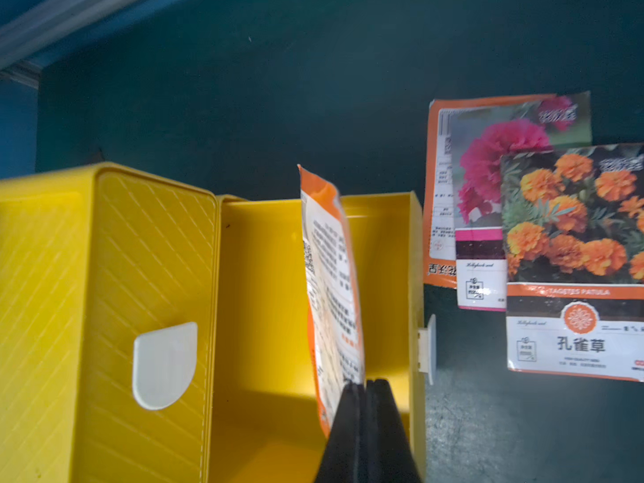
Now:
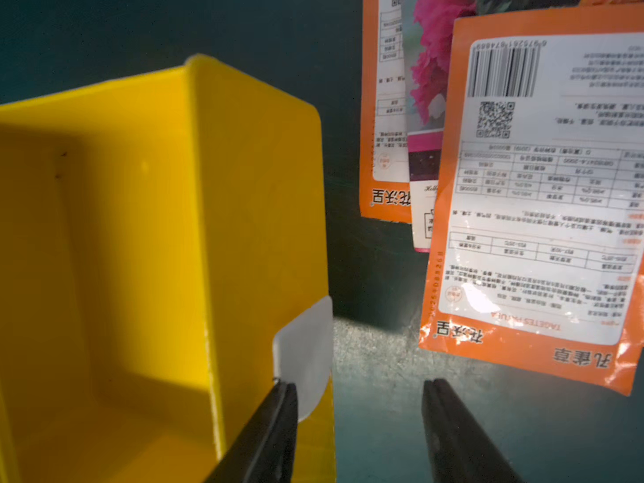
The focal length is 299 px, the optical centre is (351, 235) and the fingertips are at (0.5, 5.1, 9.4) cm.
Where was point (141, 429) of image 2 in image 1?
[256, 437]
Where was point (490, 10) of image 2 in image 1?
[507, 166]
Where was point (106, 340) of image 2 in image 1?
[231, 364]
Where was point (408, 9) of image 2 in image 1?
[456, 158]
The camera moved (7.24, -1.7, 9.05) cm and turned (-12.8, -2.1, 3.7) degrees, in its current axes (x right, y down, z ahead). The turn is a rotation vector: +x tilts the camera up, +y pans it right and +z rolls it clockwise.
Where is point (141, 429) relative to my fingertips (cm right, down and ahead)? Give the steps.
Same point in image 1: (256, 437)
Lens distortion: small
Corrected for the turn = (256, 437) rotated by (12.8, 2.1, -3.7) degrees = (287, 354)
Parallax in x = 287 - 141 = 146 px
Pixels from centre = 287 - 351 = -64 px
Depth = (focal length × move right - pixels from centre × move ahead) / parallax = (299 × 7.24 - (-64) × 9.05) / 146 = (2164.76 - (-579.2)) / 146 = 2743.96 / 146 = 18.8 cm
Right of the camera ≈ -13.3 cm
Down from the camera ≈ 11.4 cm
Offset = (right, down, depth) - fingertips = (-13.3, 11.4, 18.8) - (0.5, 5.1, 9.4) = (-13.8, 6.3, 9.4) cm
Would closing now pinch that exact spot? no
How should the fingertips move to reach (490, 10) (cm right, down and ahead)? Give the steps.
Same point in image 1: (507, 166)
Lens distortion: small, but non-square pixels can throw off triangulation
Estimated depth ≈ 15.4 cm
Right of the camera ≈ 7.2 cm
Down from the camera ≈ -10.8 cm
Offset = (right, down, depth) - fingertips = (7.2, -10.8, 15.4) - (0.5, 5.1, 9.4) = (6.7, -15.9, 6.0) cm
Would closing now pinch that exact spot? no
